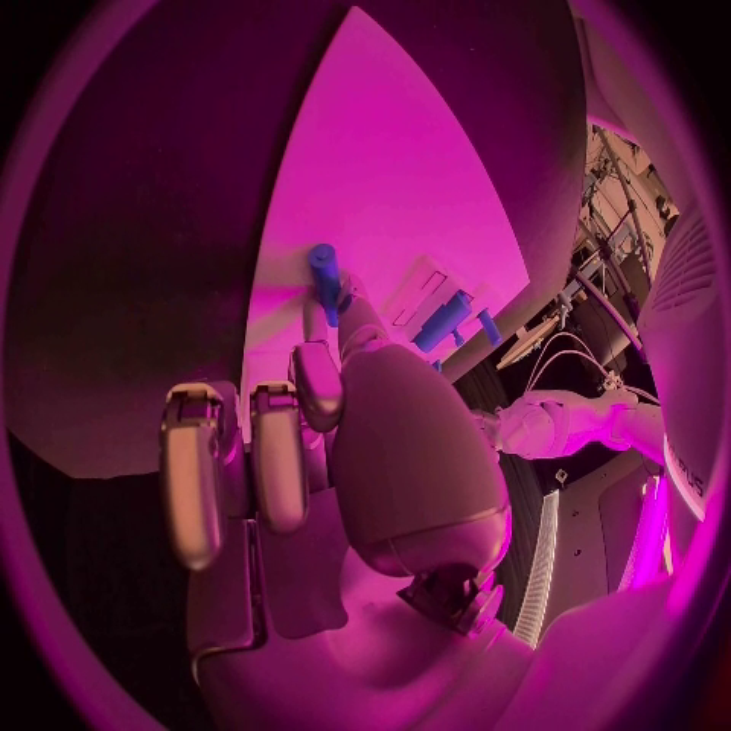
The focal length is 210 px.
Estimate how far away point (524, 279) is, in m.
0.26
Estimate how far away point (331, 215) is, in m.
0.09
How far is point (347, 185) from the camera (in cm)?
8.3
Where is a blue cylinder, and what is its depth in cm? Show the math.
Position in the image: (445, 320)
Opposite edges: (418, 347), (467, 298)
Size in the image = sqrt((467 - 418)^2 + (347 - 298)^2) = 69 px
Physical size ≈ 6.1 cm
Depth = focal length * physical size / size in the image = 210 * 6.1 / 69 = 18.6 cm
